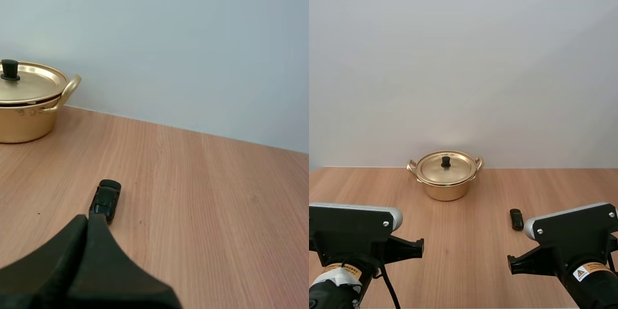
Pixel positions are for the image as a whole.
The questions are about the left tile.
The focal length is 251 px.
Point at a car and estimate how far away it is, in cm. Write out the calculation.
Pixel: (105, 199)
Edge pixels: (94, 196), (116, 204)
Span in the image = √((116 - 94)² + (204 - 196)²) = 23 px
Physical span ≈ 2.7 cm
Depth = focal length · physical span / span in the image = 251 · 2.7 / 23 = 29.5 cm
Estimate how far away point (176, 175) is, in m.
0.362
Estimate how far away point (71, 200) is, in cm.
29.4
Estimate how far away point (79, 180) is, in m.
0.324
